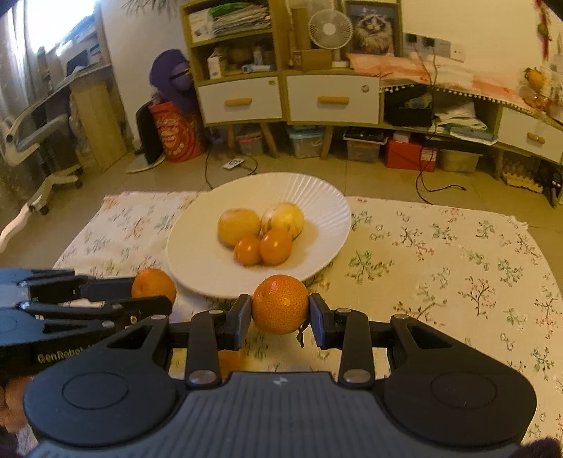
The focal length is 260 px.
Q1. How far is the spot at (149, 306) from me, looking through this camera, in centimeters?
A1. I'd say 15.2 centimeters.

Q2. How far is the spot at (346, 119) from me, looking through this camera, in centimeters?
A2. I'd say 93.7 centimeters.

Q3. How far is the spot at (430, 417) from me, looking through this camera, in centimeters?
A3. I'd say 3.8 centimeters.

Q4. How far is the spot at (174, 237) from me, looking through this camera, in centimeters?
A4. I'd say 29.4 centimeters.

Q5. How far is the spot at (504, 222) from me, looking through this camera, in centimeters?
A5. I'd say 29.5 centimeters.

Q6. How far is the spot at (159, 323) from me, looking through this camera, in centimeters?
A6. I'd say 8.3 centimeters.

